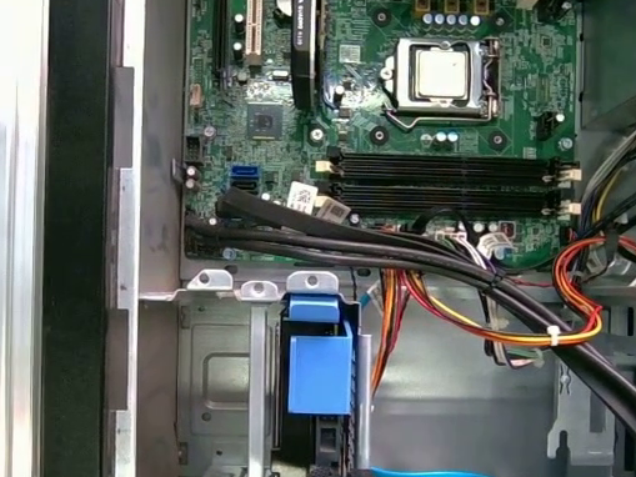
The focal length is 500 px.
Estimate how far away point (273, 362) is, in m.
0.168
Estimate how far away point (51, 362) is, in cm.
14.7
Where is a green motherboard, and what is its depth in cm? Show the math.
Pixel: (244, 120)
Opposite edges: (188, 102), (574, 102)
Size in the image = 574 - 188 = 386 px
Physical size ≈ 24.3 cm
Distance = focal length × physical size / size in the image = 500 × 24.3 / 386 = 31.5 cm
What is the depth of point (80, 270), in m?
0.148
